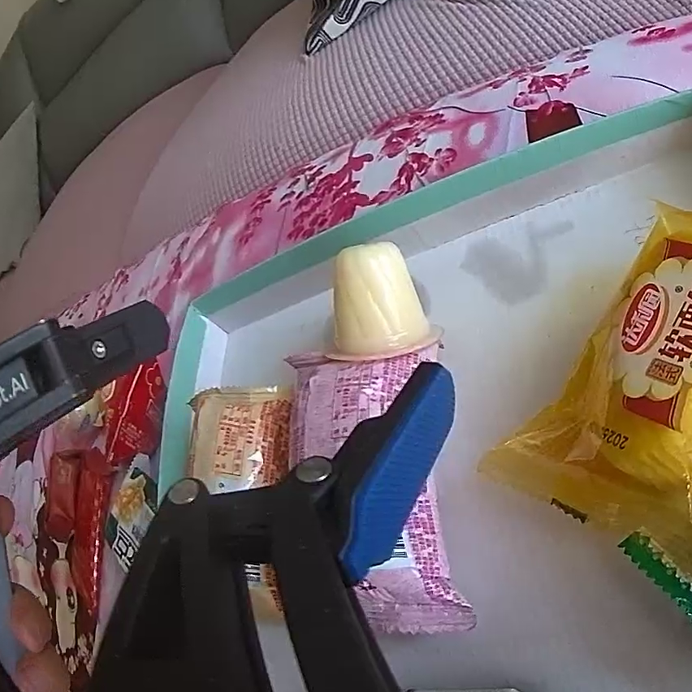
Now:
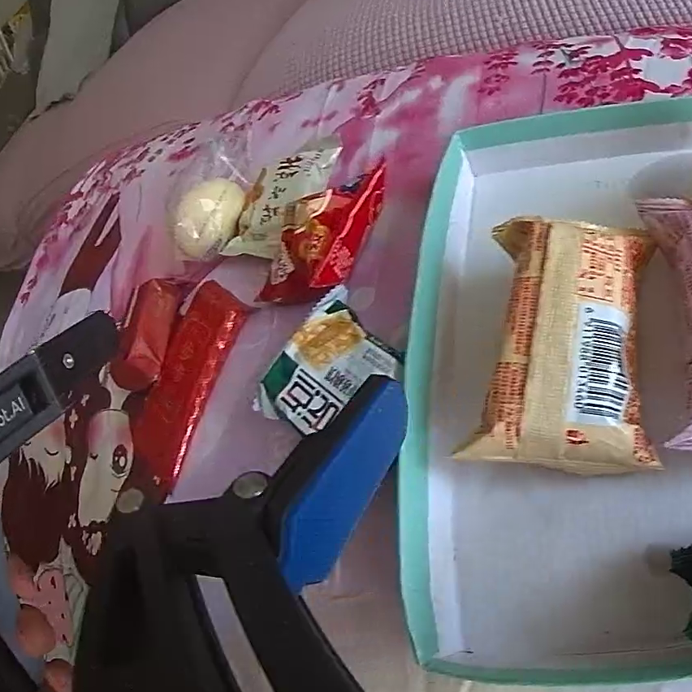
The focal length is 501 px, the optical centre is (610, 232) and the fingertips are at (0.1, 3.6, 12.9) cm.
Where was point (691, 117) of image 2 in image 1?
[377, 232]
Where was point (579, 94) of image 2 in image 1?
[305, 226]
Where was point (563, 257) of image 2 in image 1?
[205, 434]
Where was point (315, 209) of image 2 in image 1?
[107, 394]
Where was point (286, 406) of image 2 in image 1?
[116, 555]
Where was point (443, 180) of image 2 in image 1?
[183, 352]
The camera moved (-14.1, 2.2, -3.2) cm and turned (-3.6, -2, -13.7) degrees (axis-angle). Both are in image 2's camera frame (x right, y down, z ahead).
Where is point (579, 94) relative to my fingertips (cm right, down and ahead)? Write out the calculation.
Same point in image 1: (305, 226)
Lens distortion: too large to triangulate
Depth by eye ~ 28.5 cm
Right of the camera ~ -1.8 cm
Down from the camera ~ -8.1 cm
Offset = (right, down, depth) - fingertips = (-1.8, -8.1, 28.5) - (0.1, 3.6, 12.9) = (-1.9, -11.7, 15.6) cm
Between the fingers? no
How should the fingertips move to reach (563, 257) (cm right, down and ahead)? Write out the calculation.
Same point in image 1: (205, 434)
Lens distortion: too large to triangulate
Depth by eye ~ 16.8 cm
Right of the camera = (x - centre x) * depth / focal length = (563 - 610) * 16.8 / 501 = -1.6 cm
Down from the camera = (y - centre y) * depth / focal length = (257 - 232) * 16.8 / 501 = 0.8 cm
Offset = (right, down, depth) - fingertips = (-1.6, 0.8, 16.8) - (0.1, 3.6, 12.9) = (-1.7, -2.8, 3.9) cm
Between the fingers? no
